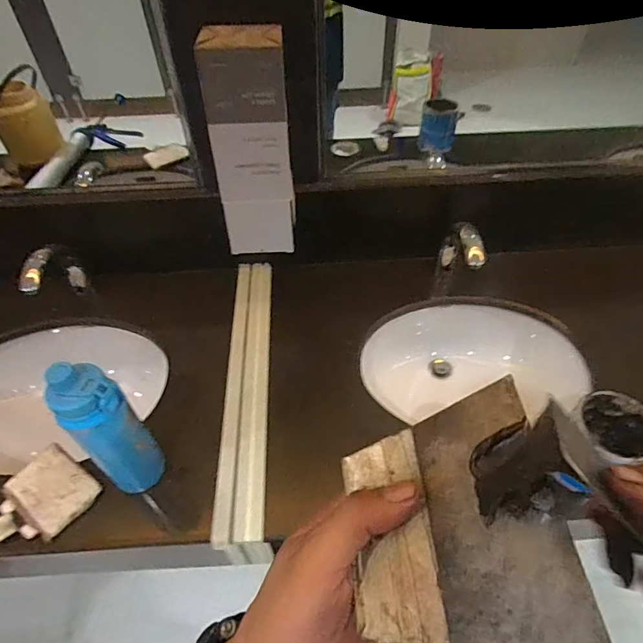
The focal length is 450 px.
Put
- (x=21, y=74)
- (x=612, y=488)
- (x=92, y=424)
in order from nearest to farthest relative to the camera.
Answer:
(x=612, y=488) → (x=92, y=424) → (x=21, y=74)

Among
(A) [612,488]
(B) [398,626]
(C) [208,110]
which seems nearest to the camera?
(A) [612,488]

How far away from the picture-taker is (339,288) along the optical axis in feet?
3.40

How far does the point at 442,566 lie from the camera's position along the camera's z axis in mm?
193

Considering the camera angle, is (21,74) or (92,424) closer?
(92,424)

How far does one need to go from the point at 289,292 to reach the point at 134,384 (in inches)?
17.19

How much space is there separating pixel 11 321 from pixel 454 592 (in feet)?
3.28

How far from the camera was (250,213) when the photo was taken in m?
0.79

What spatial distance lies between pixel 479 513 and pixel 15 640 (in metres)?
1.61

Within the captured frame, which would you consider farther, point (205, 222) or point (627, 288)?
point (627, 288)

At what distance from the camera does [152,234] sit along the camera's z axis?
1.04 metres

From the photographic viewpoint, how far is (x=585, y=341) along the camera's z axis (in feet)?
4.70

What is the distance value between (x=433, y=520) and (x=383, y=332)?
742 mm

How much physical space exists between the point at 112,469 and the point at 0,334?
494 mm

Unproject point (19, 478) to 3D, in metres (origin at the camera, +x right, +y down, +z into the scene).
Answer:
(-0.470, 0.244, 0.693)

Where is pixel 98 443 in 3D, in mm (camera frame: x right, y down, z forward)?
(-283, 155, 565)

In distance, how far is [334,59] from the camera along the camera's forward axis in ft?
5.14

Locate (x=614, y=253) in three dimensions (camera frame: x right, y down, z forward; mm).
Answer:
(873, -202, 1328)

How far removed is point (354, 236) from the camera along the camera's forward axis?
1034 mm

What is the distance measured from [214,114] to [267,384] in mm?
463

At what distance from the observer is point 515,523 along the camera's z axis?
0.18 m

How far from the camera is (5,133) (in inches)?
50.72
